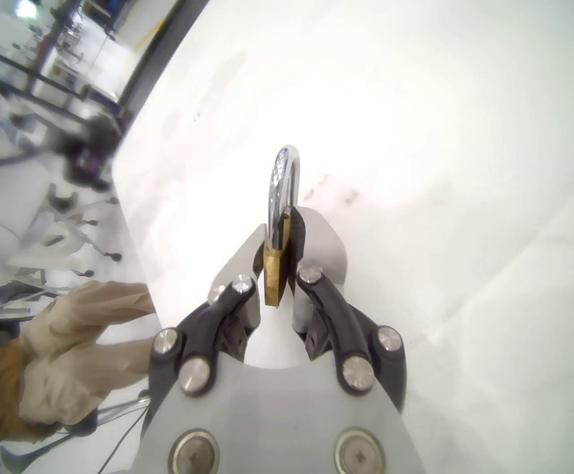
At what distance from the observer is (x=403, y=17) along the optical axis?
13.8 centimetres

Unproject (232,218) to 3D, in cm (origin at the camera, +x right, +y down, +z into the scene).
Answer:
(-4.5, -0.9, 18.6)

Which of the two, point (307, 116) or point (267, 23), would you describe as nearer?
point (307, 116)

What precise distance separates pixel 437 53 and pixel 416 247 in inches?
4.71

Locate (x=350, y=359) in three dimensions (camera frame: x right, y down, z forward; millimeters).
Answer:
(19, 37, 61)

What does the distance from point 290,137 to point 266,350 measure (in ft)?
0.52

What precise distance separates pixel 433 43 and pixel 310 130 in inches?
3.62

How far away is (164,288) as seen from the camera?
21.9cm

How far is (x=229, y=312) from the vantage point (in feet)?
0.24

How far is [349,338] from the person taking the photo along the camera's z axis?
6.4 cm

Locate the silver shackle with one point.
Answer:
[283, 180]

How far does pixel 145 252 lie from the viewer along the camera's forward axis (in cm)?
25.3

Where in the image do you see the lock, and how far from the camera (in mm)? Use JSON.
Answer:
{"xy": [273, 269], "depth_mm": 94}

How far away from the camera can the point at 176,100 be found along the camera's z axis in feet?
0.94

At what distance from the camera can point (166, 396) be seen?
0.187ft

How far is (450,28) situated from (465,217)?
0.12 meters

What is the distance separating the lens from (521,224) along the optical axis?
9.2 centimetres

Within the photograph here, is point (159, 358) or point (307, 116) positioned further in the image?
point (307, 116)

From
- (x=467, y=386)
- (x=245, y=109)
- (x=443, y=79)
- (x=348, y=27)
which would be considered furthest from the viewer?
(x=245, y=109)
